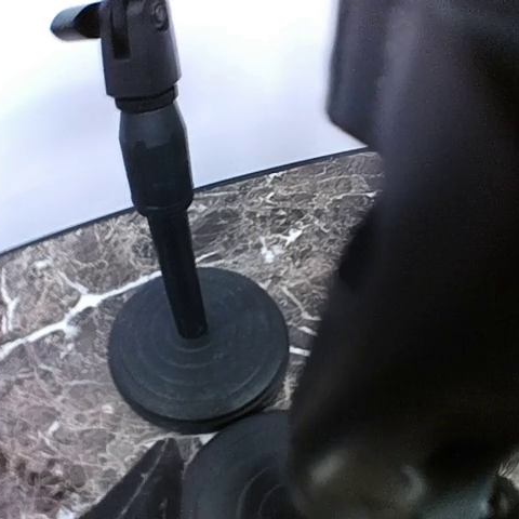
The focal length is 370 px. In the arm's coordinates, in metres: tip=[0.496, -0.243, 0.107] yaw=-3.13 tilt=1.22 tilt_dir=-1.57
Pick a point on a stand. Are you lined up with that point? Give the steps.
Stand: pixel (198, 345)
Spot straight below the gripper: (275, 497)
Error right in the image ≈ -0.041 m
Error up in the image ≈ 0.082 m
Image right, in the arm's axes = (cos(yaw), sin(yaw)) = (cos(-3.13), sin(-3.13)) = (-1.000, -0.012)
Image up, in the arm's axes = (-sin(yaw), cos(yaw)) = (0.012, -1.000)
Move = error right * image right + error up * image up = -0.041 * (-1.000, -0.012) + 0.082 * (0.012, -1.000) = (0.042, -0.082) m
New position = tip + move = (0.496, -0.243) + (0.042, -0.082) = (0.538, -0.325) m
Length of the move = sqrt(0.042^2 + (-0.082)^2) = 0.092 m
Lined up (within 0.02 m)? 0.092 >= 0.02, so no
